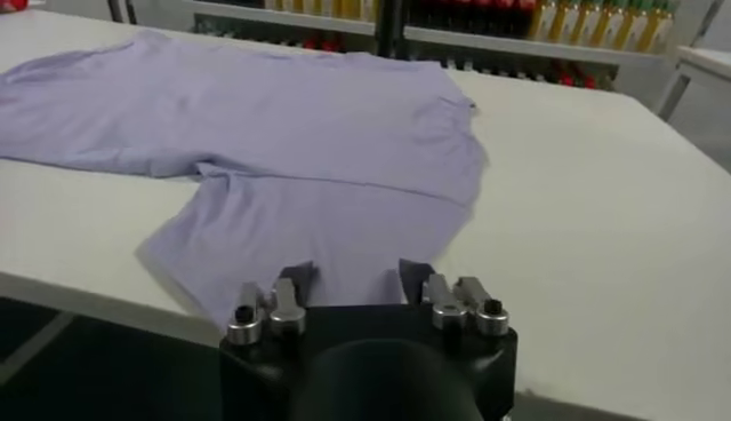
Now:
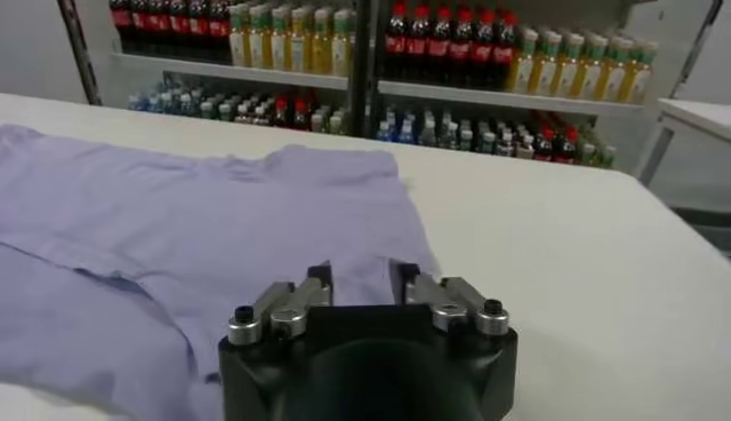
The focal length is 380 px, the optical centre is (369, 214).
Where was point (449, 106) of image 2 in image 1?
[470, 55]
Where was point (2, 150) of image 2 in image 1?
[104, 55]
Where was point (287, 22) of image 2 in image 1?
out of view
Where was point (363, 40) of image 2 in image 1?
out of view
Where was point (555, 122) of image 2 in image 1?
[575, 74]
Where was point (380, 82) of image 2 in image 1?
[406, 28]
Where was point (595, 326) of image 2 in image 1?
[579, 177]
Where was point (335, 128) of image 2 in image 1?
hidden
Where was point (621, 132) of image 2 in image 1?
[640, 84]
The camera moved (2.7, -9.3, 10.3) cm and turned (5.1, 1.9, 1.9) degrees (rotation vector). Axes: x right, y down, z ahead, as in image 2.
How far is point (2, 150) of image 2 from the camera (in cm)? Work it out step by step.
In image 1: (104, 55)
Lens distortion: small
Corrected for the turn = (104, 55) rotated by (-5.1, -1.9, -1.9) degrees = (89, 99)
Parallax in x = 89 - 2 = 87 px
Pixels from centre = 89 - 369 = -280 px
Depth = (focal length * move right - pixels from centre * move ahead) / parallax = (380 * 2.7 - (-280) * 10.3) / 87 = (1026 - (-2884)) / 87 = 3910 / 87 = 44.9 cm
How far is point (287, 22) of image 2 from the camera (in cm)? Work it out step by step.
In image 1: out of view, so can't triangulate
Estimated depth: about 128.3 cm
